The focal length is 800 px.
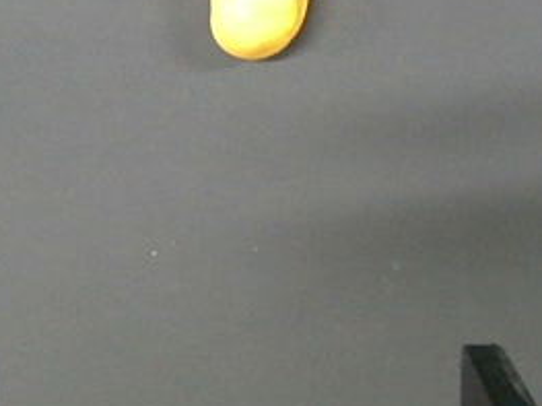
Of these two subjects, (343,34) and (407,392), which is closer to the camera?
(343,34)

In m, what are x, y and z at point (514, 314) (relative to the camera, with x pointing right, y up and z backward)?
(0.163, -0.073, -0.545)

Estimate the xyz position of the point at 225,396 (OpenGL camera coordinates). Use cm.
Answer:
(-3.1, -13.2, -57.3)

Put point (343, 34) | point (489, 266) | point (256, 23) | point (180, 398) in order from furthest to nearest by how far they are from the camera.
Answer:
point (180, 398)
point (489, 266)
point (343, 34)
point (256, 23)

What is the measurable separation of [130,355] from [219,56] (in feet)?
0.710

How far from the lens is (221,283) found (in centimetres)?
54.6

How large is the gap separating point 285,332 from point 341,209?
0.312 feet

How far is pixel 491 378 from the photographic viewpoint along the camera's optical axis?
0.455ft

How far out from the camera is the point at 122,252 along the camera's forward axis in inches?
21.33

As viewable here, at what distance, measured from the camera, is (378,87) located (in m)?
0.500

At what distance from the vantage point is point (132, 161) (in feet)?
1.711

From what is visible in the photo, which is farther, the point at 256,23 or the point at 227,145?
the point at 227,145

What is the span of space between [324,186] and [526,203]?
0.131 m

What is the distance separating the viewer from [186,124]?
0.512 metres

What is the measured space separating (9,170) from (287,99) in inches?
7.41

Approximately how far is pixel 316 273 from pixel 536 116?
0.176m

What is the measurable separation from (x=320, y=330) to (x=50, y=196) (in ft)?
0.660

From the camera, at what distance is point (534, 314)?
0.545 metres

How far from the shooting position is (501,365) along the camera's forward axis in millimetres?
143

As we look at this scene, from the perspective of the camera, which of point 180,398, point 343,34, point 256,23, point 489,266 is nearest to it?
point 256,23

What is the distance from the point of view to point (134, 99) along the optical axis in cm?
50.9

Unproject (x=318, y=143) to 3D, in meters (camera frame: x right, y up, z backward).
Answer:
(0.030, 0.039, -0.513)

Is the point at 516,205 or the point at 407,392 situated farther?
the point at 407,392
